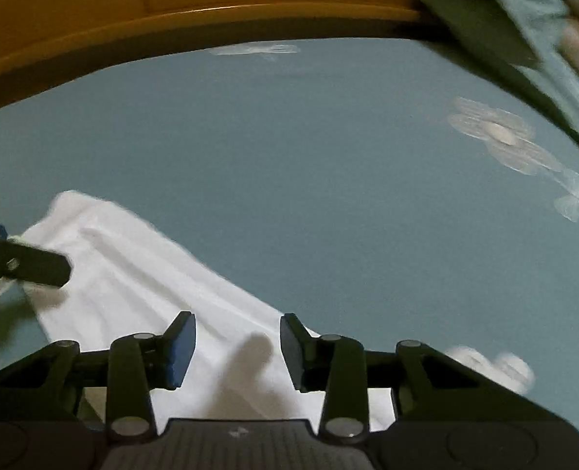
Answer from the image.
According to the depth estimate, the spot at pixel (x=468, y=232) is 0.28 m from the camera.
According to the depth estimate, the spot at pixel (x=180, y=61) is 0.45 m from the camera.
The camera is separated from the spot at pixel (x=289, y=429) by 0.06 m.
